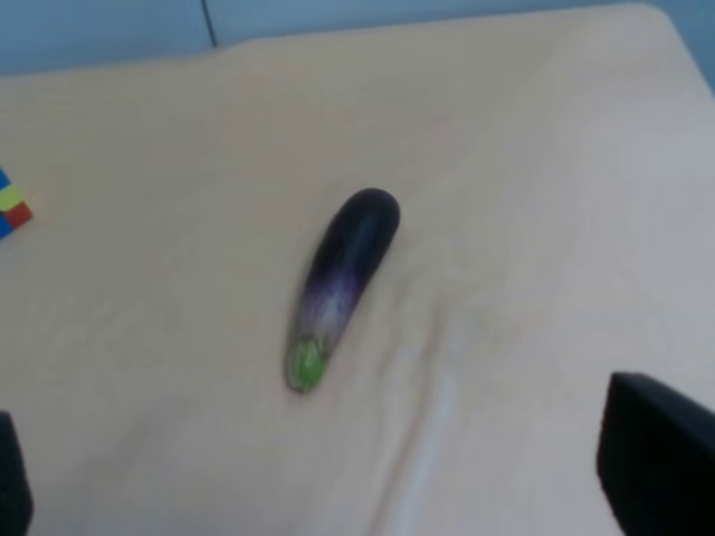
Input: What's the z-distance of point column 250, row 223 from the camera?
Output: ~51.1 cm
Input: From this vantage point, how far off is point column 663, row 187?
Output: ~50.8 cm
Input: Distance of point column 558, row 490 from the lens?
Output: ~38.1 cm
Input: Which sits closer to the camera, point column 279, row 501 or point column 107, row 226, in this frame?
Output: point column 279, row 501
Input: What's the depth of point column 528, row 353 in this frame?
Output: ~43.2 cm
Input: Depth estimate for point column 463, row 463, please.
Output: ~39.3 cm
